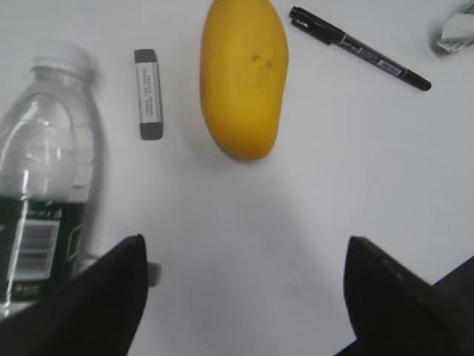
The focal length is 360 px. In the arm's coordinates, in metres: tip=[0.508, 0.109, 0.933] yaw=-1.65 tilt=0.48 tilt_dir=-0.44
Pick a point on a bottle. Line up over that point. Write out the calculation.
Bottle: at (47, 141)
Spot straight below the gripper: (203, 227)
Offset right in the picture ≈ -0.095 m
Offset up in the picture ≈ 0.055 m
Picture right, in the arm's axes = (cos(yaw), sin(yaw)) = (cos(-1.65), sin(-1.65)) = (-0.079, -0.997)
Picture up, in the arm's axes = (-sin(yaw), cos(yaw)) = (0.997, -0.079)
Move = offset right * picture right + offset up * picture up = -0.095 * (-0.079, -0.997) + 0.055 * (0.997, -0.079) = (0.062, 0.090) m
New position = tip + move = (0.508, 0.109) + (0.062, 0.090) = (0.570, 0.199) m
Length of the move = sqrt(0.062^2 + 0.090^2) = 0.109 m
Lined up already (within 0.02 m)? 0.109 >= 0.02, so no
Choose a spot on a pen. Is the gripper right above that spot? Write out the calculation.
Pen: at (328, 33)
Spot straight below the gripper: (203, 227)
Offset right in the picture ≈ 0.100 m
Offset up in the picture ≈ 0.157 m
Picture right, in the arm's axes = (cos(yaw), sin(yaw)) = (cos(-1.65), sin(-1.65)) = (-0.079, -0.997)
Picture up, in the arm's axes = (-sin(yaw), cos(yaw)) = (0.997, -0.079)
Move = offset right * picture right + offset up * picture up = 0.100 * (-0.079, -0.997) + 0.157 * (0.997, -0.079) = (0.149, -0.112) m
New position = tip + move = (0.508, 0.109) + (0.149, -0.112) = (0.657, -0.003) m
Length of the move = sqrt(0.149^2 + (-0.112)^2) = 0.186 m
Lined up (within 0.02 m)? 0.186 >= 0.02, so no
